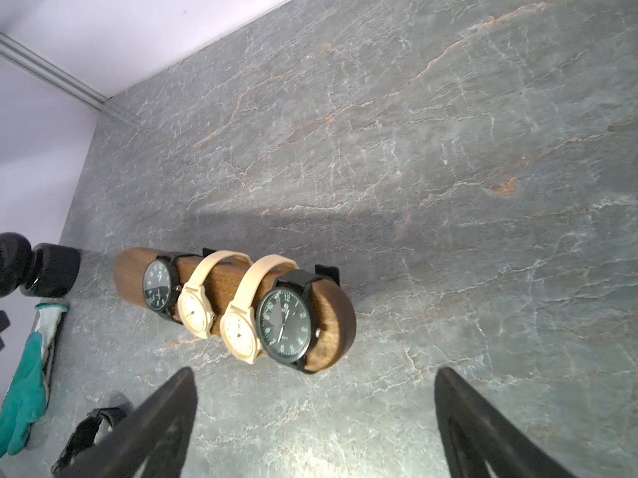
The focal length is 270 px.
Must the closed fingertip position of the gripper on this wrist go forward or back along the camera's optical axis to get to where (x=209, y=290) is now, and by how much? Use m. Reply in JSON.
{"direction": "forward", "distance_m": 0.102}

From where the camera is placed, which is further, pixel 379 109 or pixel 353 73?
pixel 353 73

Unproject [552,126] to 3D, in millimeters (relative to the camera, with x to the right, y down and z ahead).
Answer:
(169, -76, 196)

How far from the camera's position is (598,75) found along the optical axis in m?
0.190

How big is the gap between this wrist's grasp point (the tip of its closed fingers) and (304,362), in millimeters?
62

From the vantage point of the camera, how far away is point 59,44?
0.524 meters

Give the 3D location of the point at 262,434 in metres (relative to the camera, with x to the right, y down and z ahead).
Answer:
(-0.050, 0.163, 0.244)

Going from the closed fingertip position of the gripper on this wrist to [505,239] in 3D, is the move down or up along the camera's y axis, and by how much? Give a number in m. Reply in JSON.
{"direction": "up", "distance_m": 0.048}

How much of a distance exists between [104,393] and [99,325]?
0.097 metres

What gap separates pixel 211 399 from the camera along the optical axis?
0.279 m

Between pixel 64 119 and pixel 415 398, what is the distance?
0.861 metres

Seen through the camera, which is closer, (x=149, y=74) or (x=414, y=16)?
(x=414, y=16)

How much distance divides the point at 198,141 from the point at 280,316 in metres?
0.342

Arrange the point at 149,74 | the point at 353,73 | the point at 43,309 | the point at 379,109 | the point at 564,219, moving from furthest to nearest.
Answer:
the point at 149,74 > the point at 43,309 > the point at 353,73 > the point at 379,109 > the point at 564,219

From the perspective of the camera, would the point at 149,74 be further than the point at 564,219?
Yes

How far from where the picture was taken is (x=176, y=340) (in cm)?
32.2

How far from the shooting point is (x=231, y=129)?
0.369 metres

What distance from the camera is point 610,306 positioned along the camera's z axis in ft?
0.533

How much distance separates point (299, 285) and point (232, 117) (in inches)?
12.06

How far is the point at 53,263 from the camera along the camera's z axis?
457 millimetres

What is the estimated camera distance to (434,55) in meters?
0.253

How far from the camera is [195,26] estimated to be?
17.89 inches

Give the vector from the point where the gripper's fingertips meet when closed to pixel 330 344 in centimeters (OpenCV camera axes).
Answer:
(0.8, 0.6, 5.5)

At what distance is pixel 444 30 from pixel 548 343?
0.856 ft

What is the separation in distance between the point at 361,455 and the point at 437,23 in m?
0.361

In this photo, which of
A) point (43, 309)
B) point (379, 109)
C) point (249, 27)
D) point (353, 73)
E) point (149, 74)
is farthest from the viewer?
point (149, 74)

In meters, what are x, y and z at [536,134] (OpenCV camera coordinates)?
(0.160, -0.072, 0.199)
